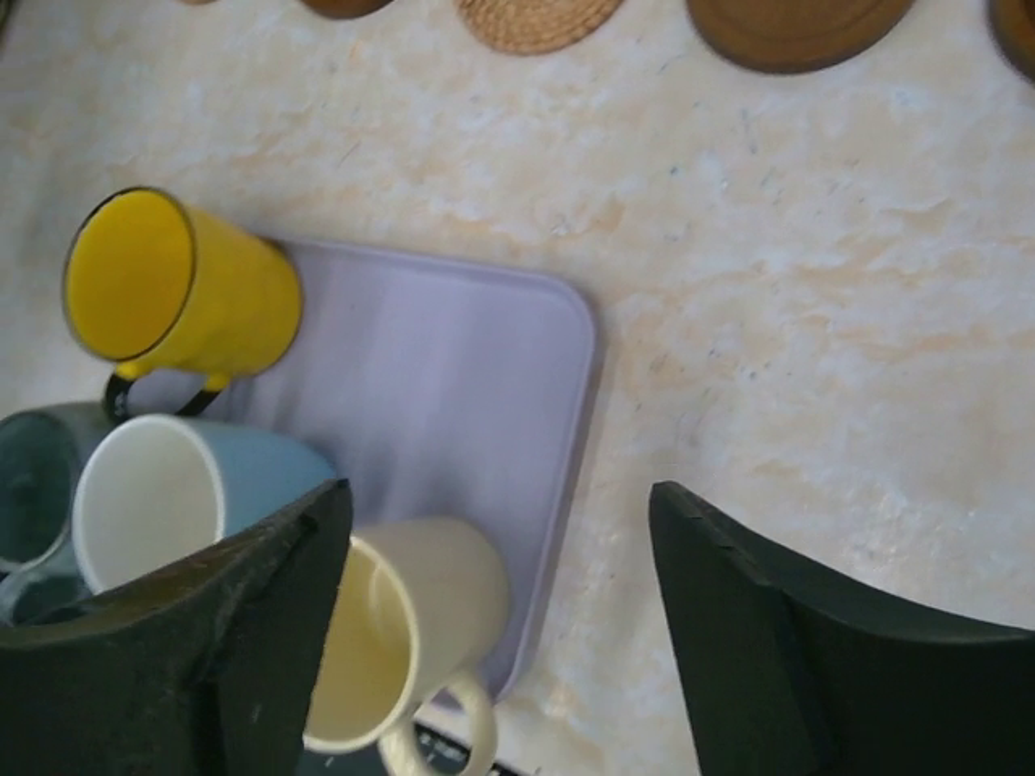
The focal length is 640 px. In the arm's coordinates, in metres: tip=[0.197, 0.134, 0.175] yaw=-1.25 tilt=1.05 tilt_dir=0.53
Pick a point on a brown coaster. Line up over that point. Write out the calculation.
Brown coaster: pixel (770, 36)
Going straight down, the gripper lands at: (621, 481)
Error right in the image ≈ 0.076 m
Error up in the image ≈ 0.208 m
Image right, in the arm's axes = (cos(yaw), sin(yaw)) = (cos(-1.25), sin(-1.25)) = (0.315, -0.949)
Image up, in the arm's axes = (-sin(yaw), cos(yaw)) = (0.949, 0.315)
Move = error right · image right + error up · image up = 0.076 · (0.315, -0.949) + 0.208 · (0.949, 0.315) = (0.221, -0.007) m
New position = tip + move = (0.197, 0.134) + (0.221, -0.007) = (0.418, 0.127) m
Distance to move = √(0.221² + (-0.007)²) = 0.221 m
Already lined up (within 0.02 m)? 0.221 ≥ 0.02, so no
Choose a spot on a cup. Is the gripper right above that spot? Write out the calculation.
Cup: pixel (170, 290)
Going straight down, the gripper lands at: (621, 481)
Error right in the image ≈ -0.239 m
Error up in the image ≈ 0.103 m
Image right, in the arm's axes = (cos(yaw), sin(yaw)) = (cos(-1.25), sin(-1.25)) = (0.315, -0.949)
Image up, in the arm's axes = (-sin(yaw), cos(yaw)) = (0.949, 0.315)
Move = error right · image right + error up · image up = -0.239 · (0.315, -0.949) + 0.103 · (0.949, 0.315) = (0.022, 0.259) m
New position = tip + move = (0.197, 0.134) + (0.022, 0.259) = (0.219, 0.393) m
Distance to move = √(0.022² + 0.259²) = 0.260 m
Lined up (within 0.02 m)? 0.260 ≥ 0.02, so no
